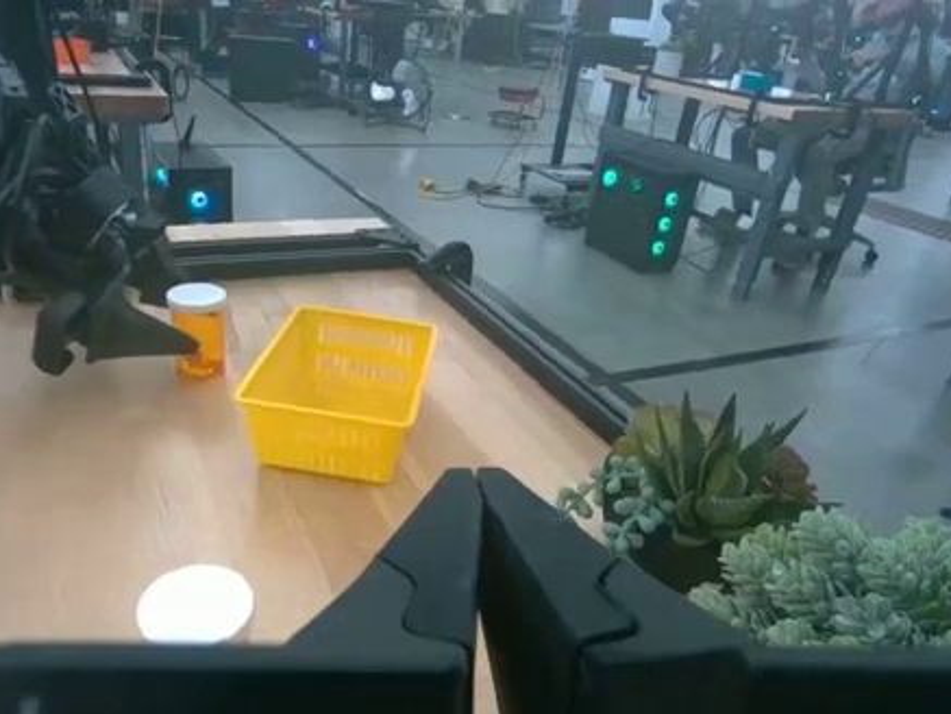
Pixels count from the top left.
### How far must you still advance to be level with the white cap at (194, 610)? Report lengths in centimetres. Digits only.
12.8

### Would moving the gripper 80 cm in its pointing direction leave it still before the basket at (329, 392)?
no

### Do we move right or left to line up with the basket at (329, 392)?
left

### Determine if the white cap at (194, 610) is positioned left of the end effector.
yes

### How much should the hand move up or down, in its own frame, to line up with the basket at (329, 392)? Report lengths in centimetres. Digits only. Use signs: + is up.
-14.3

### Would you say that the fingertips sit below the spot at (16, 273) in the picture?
yes

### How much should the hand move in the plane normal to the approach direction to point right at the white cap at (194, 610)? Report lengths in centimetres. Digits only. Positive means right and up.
[-9.0, -12.2]

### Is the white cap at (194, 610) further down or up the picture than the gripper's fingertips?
down

